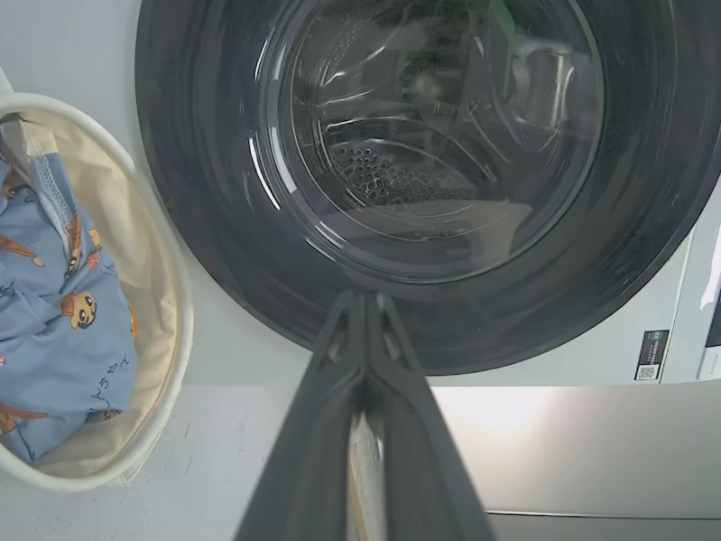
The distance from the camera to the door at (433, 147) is forty-three centimetres.
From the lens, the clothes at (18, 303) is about twenty-seven centimetres away.
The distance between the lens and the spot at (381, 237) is forty-seven centimetres.
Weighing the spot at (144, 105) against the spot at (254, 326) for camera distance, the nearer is the spot at (144, 105).
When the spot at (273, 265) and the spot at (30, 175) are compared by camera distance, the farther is the spot at (273, 265).
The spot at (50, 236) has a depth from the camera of thirty-two centimetres.
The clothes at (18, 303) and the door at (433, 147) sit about thirty-five centimetres from each other.
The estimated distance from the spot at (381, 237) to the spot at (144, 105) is twenty-five centimetres.
